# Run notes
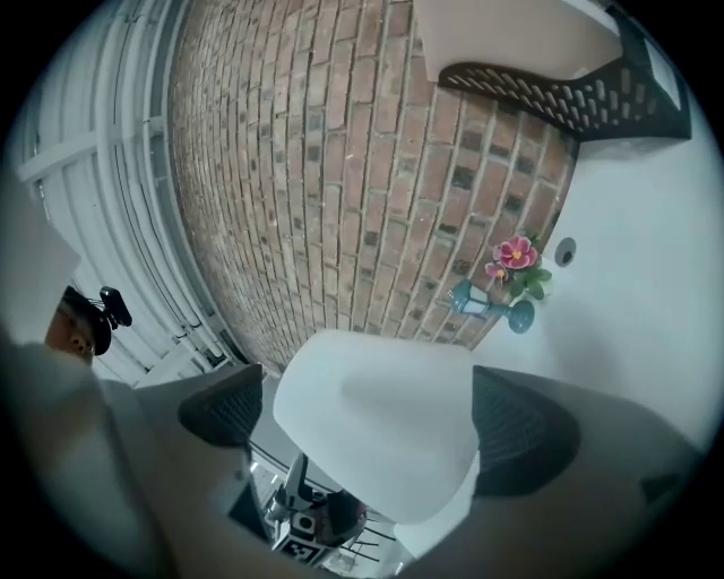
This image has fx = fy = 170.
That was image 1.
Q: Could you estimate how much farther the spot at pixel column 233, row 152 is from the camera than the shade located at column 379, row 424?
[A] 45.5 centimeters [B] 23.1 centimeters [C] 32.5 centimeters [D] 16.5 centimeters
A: [C] 32.5 centimeters
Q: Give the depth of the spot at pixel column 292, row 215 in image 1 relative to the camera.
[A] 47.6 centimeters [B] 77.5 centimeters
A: [A] 47.6 centimeters
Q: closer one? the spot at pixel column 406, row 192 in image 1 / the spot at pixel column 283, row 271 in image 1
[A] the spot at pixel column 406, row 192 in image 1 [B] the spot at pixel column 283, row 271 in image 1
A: [A] the spot at pixel column 406, row 192 in image 1
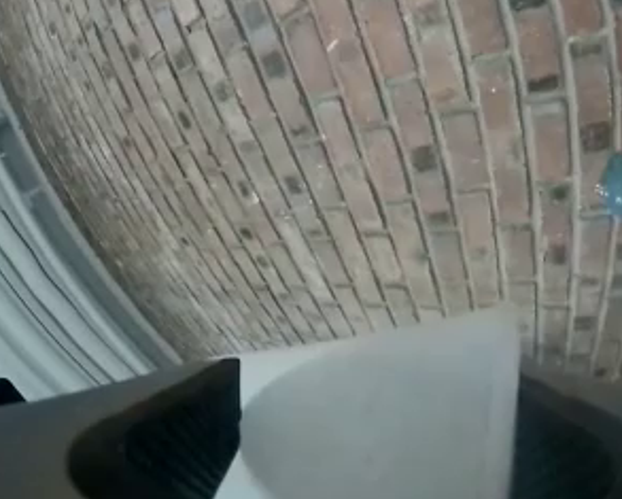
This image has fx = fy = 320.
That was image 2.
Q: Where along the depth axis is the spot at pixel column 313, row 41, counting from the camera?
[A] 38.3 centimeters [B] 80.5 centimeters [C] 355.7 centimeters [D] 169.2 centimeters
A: [A] 38.3 centimeters
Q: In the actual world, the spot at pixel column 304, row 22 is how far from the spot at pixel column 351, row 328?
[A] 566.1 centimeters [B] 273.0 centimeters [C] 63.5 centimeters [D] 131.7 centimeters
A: [C] 63.5 centimeters
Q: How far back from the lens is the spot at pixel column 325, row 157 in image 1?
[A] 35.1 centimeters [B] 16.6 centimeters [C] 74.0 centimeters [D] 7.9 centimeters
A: [A] 35.1 centimeters
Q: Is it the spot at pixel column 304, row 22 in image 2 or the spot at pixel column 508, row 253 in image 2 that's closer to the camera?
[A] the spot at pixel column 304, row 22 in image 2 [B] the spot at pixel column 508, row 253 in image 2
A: [A] the spot at pixel column 304, row 22 in image 2
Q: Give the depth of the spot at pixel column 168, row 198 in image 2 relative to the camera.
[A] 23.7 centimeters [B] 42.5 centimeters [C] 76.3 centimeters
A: [C] 76.3 centimeters
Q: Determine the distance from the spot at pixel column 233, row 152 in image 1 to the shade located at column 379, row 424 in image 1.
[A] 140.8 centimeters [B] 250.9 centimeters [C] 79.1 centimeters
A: [C] 79.1 centimeters
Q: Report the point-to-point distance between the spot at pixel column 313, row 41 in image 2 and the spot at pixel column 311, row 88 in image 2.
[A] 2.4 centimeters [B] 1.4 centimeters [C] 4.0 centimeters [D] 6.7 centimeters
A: [D] 6.7 centimeters
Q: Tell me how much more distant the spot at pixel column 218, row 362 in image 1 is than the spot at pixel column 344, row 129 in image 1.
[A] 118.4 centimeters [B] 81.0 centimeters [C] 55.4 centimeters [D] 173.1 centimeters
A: [A] 118.4 centimeters
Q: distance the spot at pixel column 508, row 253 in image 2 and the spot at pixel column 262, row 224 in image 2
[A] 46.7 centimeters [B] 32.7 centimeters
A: [A] 46.7 centimeters
